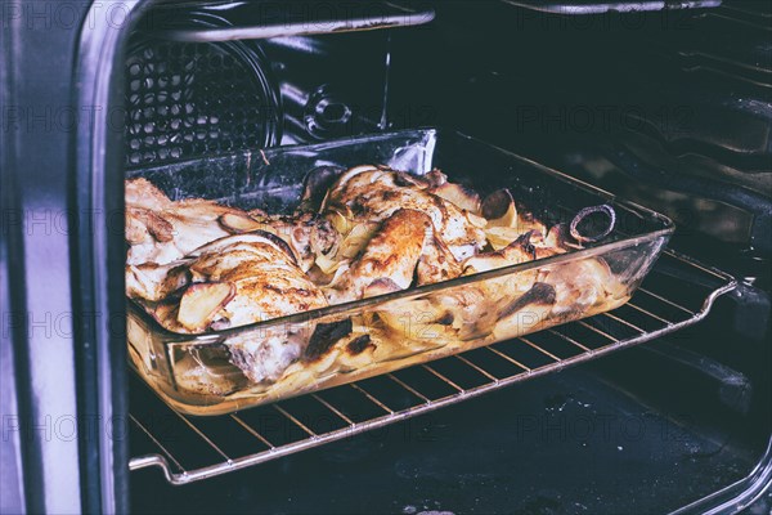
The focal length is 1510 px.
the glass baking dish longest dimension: 37.6 cm
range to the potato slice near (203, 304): 97.1 cm
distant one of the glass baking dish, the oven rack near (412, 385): the oven rack
